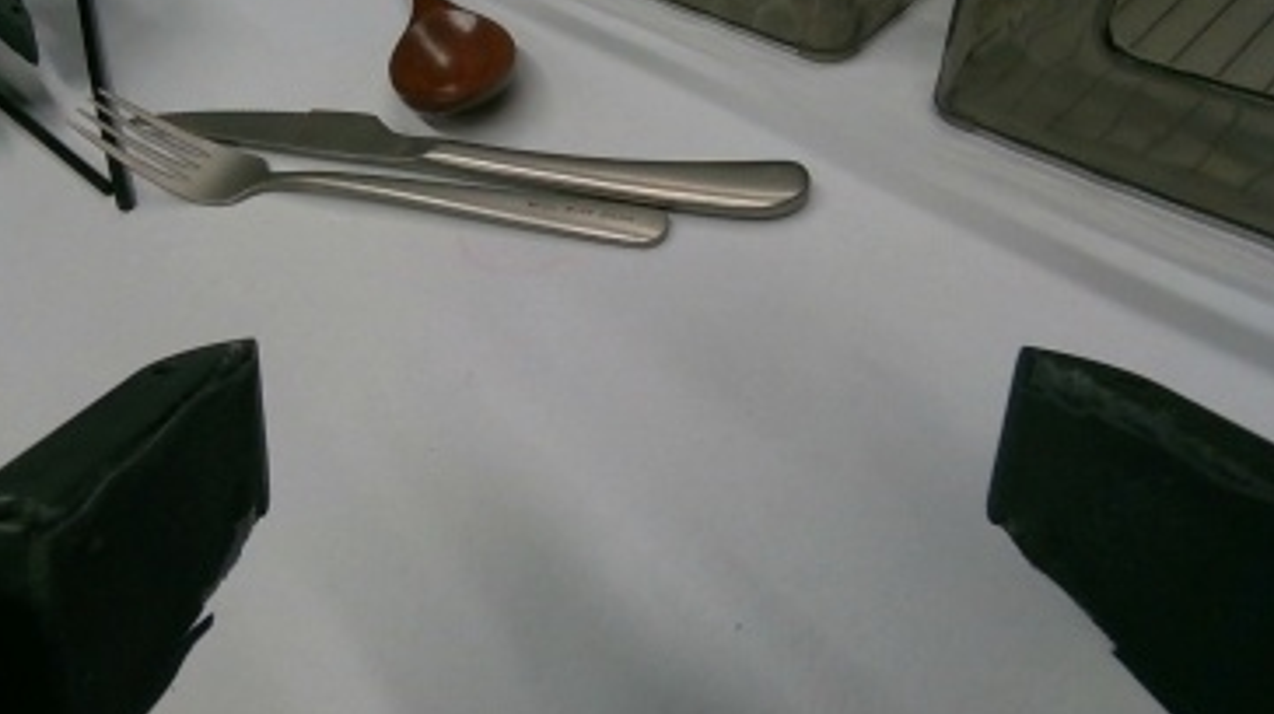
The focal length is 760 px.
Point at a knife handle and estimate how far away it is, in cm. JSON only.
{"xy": [736, 190], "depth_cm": 19.5}
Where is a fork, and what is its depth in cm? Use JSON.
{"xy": [208, 173], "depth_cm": 24.6}
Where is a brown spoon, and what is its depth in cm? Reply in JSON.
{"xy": [453, 50], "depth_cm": 23.4}
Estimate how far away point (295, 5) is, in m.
0.316
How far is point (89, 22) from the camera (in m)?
0.342
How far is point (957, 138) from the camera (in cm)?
19.8
